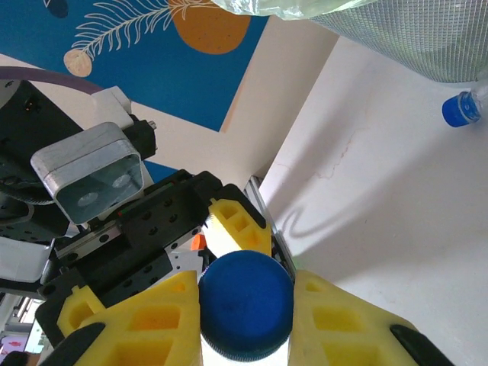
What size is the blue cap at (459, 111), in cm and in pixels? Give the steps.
Actual span ~ 3.0 cm
Endpoints: (453, 96), (465, 124)
Apparent span = sqrt((465 - 453)**2 + (124 - 96)**2) = 30 px
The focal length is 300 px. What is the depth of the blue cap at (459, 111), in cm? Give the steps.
Distance = focal length * actual span / apparent span = 300 * 3.0 / 30 = 30.0 cm
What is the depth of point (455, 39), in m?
0.250
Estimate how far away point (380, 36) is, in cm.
26.8
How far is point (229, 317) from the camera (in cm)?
7.7
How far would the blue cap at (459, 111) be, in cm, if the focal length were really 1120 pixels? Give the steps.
Distance = focal length * actual span / apparent span = 1120 * 3.0 / 30 = 112.0 cm
